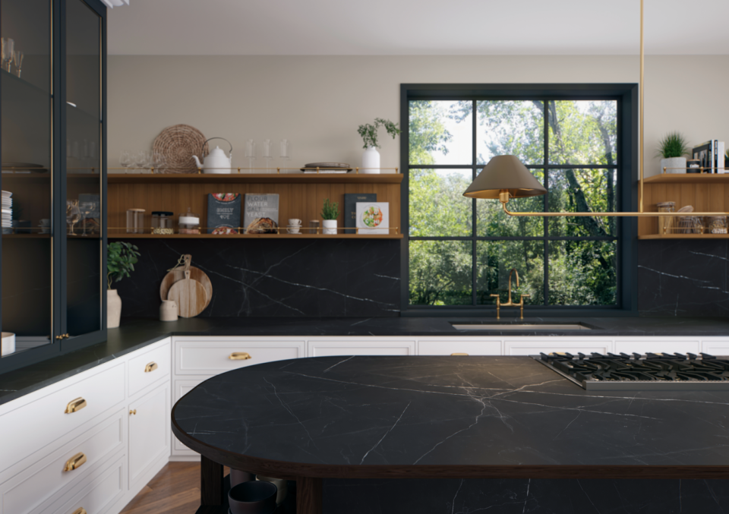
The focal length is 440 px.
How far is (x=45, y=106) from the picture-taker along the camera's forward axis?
1.94 meters

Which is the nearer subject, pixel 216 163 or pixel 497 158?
pixel 497 158

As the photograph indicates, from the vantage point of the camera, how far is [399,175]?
9.86 ft

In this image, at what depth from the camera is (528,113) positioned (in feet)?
11.3

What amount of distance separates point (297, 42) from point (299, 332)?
2.03m

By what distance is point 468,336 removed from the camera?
2627 mm

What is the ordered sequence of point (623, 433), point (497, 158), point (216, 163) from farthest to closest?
1. point (216, 163)
2. point (497, 158)
3. point (623, 433)

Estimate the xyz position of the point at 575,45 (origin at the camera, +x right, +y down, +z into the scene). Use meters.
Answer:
(1.52, -1.51, 3.16)

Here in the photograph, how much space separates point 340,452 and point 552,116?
3.29 m

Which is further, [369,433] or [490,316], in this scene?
[490,316]

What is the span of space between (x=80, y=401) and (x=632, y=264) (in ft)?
11.7

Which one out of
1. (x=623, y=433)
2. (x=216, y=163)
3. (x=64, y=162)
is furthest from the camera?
(x=216, y=163)

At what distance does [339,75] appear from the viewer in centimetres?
331

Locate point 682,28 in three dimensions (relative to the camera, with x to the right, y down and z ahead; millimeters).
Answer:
(2098, -1509, 2908)

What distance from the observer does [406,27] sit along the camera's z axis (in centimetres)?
290

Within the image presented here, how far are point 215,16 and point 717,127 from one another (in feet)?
12.0

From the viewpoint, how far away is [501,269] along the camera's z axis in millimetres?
3438

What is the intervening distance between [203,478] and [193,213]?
2264 mm

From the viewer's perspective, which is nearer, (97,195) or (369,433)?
(369,433)

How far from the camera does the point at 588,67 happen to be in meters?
3.31

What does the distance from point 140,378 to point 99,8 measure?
195 cm

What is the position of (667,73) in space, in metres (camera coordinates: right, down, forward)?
(2.28, -1.38, 3.31)

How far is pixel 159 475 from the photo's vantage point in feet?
8.13
